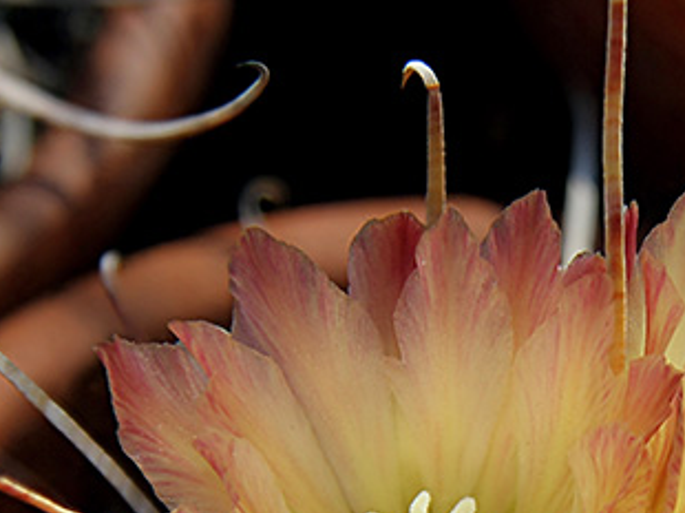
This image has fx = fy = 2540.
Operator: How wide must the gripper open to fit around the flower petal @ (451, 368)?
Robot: 0.013m
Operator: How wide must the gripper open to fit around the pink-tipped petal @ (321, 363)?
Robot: 0.012m
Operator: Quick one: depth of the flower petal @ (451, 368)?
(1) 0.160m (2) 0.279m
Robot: (2) 0.279m
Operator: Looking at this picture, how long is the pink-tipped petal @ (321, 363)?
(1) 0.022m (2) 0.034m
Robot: (2) 0.034m
